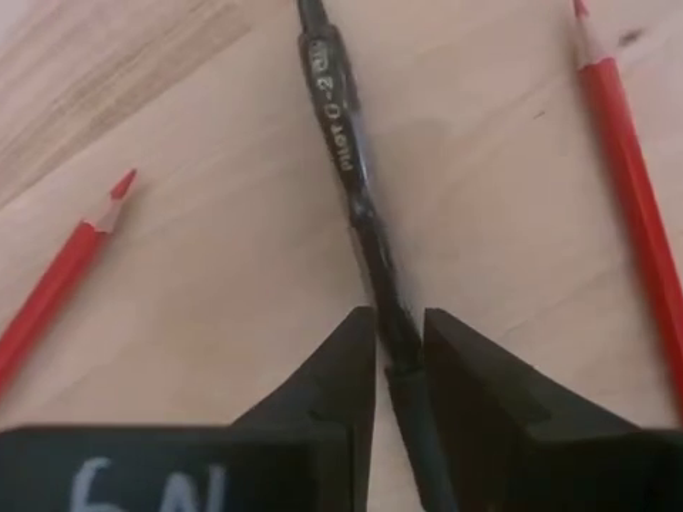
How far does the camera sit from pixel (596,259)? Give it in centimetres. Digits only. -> 10.9
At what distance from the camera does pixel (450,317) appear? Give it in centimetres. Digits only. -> 9.5
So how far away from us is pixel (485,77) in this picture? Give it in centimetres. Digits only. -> 10.3
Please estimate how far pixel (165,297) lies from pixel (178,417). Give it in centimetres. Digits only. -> 3.2
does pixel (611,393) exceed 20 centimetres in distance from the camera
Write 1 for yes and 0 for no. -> 0
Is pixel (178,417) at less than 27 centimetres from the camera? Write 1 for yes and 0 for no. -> 1
